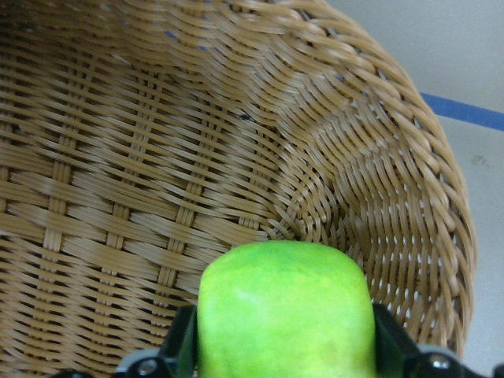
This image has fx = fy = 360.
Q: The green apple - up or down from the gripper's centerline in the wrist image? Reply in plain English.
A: Needs to go up.
